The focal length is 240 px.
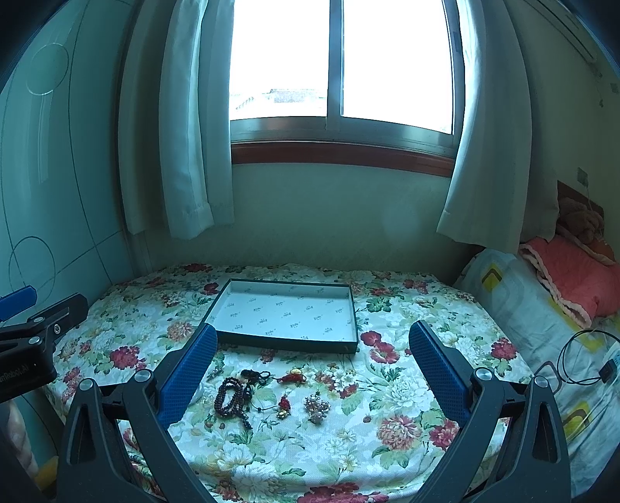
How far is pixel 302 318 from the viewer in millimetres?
550

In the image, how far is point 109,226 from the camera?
0.659 meters

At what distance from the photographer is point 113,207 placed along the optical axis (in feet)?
2.201

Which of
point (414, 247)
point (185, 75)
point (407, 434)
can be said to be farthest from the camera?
point (414, 247)

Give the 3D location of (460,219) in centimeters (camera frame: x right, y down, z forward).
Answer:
(45.0, -12.0, 61.9)

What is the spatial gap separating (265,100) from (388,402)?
1.001 m

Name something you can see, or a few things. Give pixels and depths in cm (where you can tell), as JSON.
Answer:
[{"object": "red tasselled charm", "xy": [295, 377], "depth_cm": 38.6}, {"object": "small red pendant", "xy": [284, 406], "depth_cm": 33.2}, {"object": "sparkly cluster brooch", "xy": [317, 408], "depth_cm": 33.4}, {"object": "black cable", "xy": [577, 360]}]

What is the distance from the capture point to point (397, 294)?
670mm

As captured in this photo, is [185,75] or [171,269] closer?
[185,75]

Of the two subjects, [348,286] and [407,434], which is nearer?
[407,434]

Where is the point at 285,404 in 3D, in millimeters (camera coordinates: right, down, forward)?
(-45, 237, 335)

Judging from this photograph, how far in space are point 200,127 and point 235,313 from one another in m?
0.543

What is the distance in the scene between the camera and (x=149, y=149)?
2.000ft

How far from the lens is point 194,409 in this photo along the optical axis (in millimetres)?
307

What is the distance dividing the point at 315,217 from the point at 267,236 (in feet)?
0.598

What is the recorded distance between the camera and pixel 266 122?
79.2 centimetres

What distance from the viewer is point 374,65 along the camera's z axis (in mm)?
664

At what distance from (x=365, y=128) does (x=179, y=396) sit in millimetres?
919
